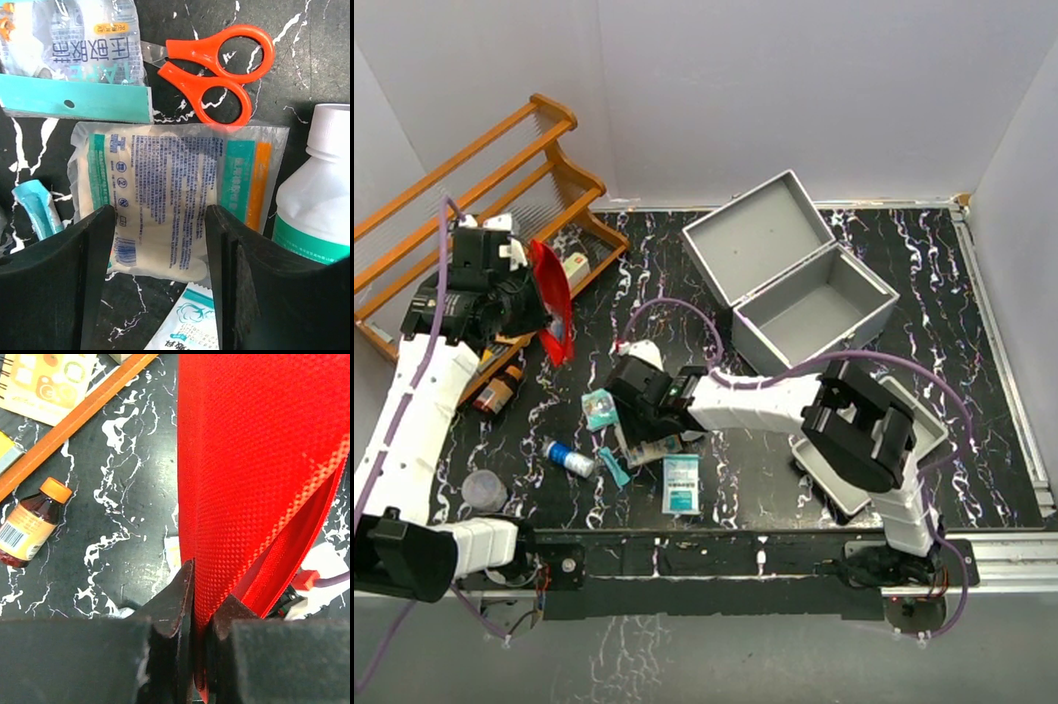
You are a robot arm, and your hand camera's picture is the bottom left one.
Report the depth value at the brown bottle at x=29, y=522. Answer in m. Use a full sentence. The camera sees the brown bottle at x=29, y=522 at a depth of 0.292 meters.
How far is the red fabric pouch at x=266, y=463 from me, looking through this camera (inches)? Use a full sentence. The red fabric pouch at x=266, y=463 has a depth from the camera of 2.4 inches.
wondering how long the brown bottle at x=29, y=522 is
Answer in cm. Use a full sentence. Taking its longest dimension, the brown bottle at x=29, y=522 measures about 9.9 centimeters.
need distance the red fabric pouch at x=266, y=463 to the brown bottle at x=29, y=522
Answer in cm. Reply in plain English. Straight-line distance, the red fabric pouch at x=266, y=463 to the brown bottle at x=29, y=522: 29.9 centimeters.
